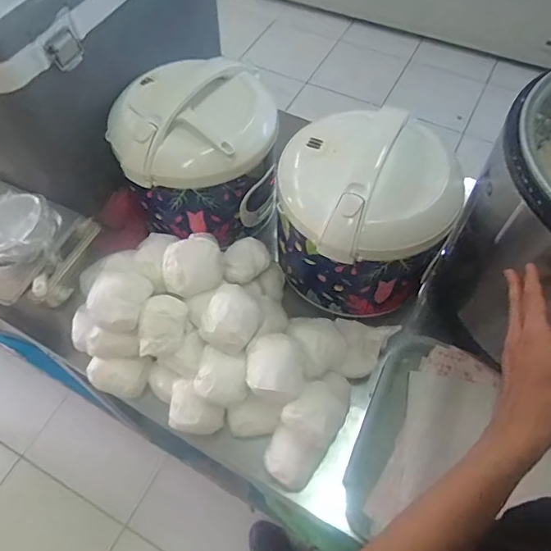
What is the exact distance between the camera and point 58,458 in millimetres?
1495

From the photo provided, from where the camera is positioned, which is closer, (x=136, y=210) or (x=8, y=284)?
(x=8, y=284)

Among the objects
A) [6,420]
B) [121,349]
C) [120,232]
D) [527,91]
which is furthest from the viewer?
[6,420]

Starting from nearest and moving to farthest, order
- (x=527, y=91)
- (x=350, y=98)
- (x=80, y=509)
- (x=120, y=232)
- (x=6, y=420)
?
(x=527, y=91)
(x=120, y=232)
(x=80, y=509)
(x=6, y=420)
(x=350, y=98)

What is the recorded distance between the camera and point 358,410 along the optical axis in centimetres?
93.6

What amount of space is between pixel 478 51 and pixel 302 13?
969 mm

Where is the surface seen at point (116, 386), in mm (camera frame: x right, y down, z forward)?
(-228, 159, 676)

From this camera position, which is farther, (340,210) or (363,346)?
(363,346)

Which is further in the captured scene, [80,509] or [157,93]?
[80,509]

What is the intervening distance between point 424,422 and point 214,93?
0.56 meters

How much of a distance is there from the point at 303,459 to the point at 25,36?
61.5cm

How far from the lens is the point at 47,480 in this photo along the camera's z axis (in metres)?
1.44

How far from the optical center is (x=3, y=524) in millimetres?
1386

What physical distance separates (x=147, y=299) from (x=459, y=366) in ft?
1.53

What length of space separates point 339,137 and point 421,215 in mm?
164

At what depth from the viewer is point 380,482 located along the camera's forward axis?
0.62 meters

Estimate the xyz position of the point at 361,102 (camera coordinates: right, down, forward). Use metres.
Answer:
(0.441, -0.894, 2.407)

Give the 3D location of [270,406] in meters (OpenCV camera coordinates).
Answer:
(-0.006, 0.175, 0.634)

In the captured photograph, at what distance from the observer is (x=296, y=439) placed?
0.60 metres

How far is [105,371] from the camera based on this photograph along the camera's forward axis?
26.34 inches

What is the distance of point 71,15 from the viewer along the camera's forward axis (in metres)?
0.60

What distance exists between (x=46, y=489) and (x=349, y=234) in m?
1.34

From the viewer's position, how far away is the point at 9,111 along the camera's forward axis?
2.197 feet
